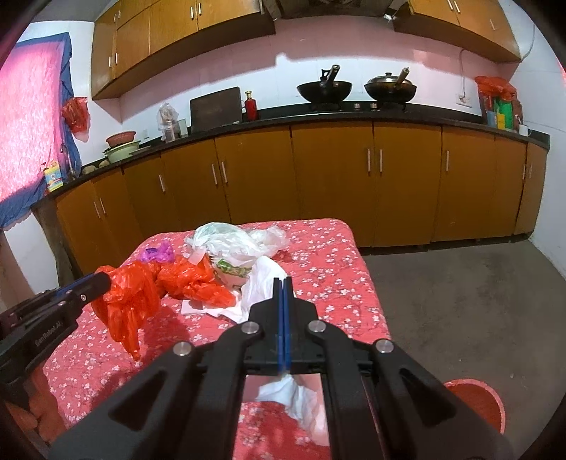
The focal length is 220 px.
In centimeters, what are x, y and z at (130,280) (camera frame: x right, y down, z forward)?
(-13.8, 4.5, 16.0)

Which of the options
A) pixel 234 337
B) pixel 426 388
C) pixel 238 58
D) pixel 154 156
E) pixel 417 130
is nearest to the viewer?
pixel 426 388

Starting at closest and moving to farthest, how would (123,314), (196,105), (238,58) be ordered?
(123,314)
(238,58)
(196,105)

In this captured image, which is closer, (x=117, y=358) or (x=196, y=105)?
(x=117, y=358)

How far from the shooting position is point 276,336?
3.07 inches

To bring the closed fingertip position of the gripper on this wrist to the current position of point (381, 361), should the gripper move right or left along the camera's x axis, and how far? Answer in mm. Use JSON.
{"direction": "right", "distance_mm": 32}

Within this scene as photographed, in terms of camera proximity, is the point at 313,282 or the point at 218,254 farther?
the point at 313,282

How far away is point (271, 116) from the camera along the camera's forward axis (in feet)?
4.480

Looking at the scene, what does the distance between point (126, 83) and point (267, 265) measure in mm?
2156

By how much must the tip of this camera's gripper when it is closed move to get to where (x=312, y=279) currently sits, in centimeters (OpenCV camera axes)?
(4.7, 3.9, 20.4)

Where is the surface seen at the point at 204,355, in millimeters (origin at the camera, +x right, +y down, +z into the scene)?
(-28, 46, 67)

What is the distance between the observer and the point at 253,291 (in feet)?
0.523

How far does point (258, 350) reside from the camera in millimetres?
70

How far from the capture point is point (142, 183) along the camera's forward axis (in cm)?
115.9

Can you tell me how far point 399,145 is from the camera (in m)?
0.848

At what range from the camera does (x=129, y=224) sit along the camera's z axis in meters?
1.223

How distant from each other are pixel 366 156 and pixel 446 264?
750 millimetres

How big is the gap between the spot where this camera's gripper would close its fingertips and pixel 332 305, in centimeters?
17.5

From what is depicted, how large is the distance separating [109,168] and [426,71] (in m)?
2.281

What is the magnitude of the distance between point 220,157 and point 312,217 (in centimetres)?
55.8

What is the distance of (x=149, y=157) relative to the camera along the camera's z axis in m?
1.068

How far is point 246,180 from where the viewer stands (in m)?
1.054

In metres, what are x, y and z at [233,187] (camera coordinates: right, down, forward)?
(-0.247, -0.225, 1.078)

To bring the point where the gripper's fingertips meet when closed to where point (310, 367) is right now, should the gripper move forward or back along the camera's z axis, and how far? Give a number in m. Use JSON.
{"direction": "back", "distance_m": 0.063}

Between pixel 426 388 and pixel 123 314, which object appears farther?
pixel 123 314

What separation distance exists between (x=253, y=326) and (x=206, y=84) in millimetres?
1796

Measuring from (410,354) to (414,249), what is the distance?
0.711 meters
